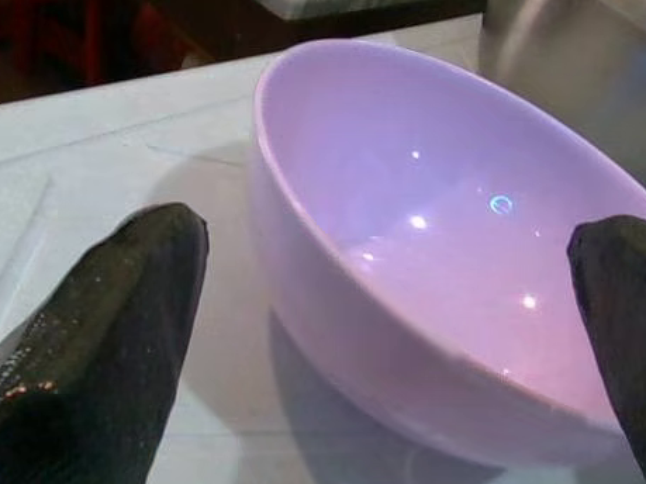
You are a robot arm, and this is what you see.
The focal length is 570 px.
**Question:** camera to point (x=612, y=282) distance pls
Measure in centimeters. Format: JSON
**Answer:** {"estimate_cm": 9.1}

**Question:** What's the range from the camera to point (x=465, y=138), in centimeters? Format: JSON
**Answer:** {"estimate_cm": 20.5}

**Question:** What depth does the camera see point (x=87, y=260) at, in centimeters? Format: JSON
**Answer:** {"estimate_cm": 7.4}

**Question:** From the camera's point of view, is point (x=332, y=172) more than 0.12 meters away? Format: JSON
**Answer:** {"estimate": true}

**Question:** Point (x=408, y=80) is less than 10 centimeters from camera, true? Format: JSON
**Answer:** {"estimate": false}

